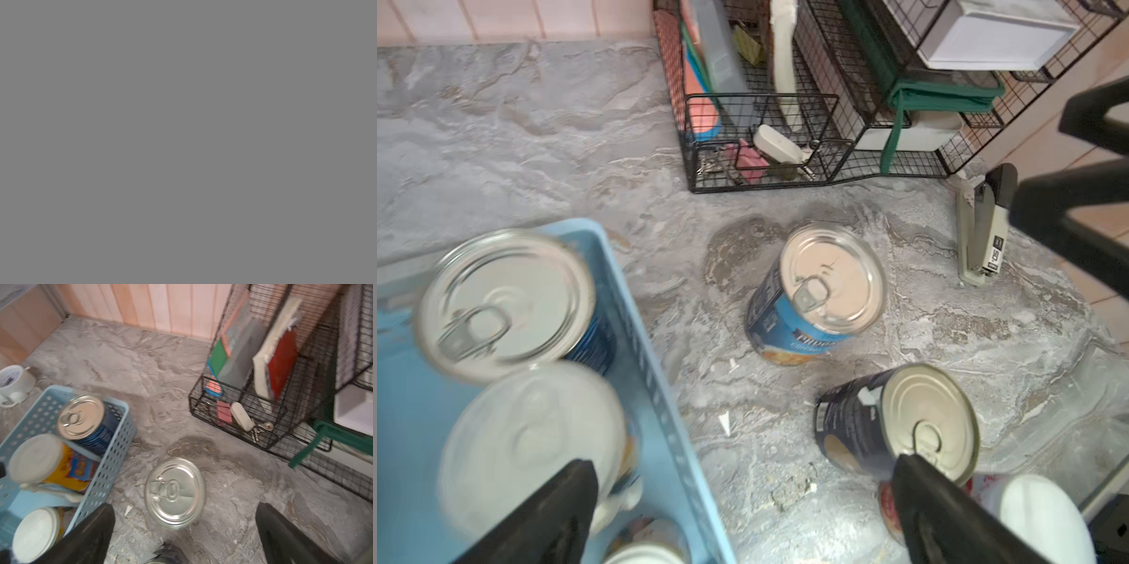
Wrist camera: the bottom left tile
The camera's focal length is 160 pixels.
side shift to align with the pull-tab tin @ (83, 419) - 19.1 centimeters left.
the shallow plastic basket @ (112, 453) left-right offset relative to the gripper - 14.4 centimeters left.
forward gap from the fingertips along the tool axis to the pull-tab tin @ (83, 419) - 19.1 centimeters.
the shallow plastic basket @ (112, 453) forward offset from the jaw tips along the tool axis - 17.6 centimeters.
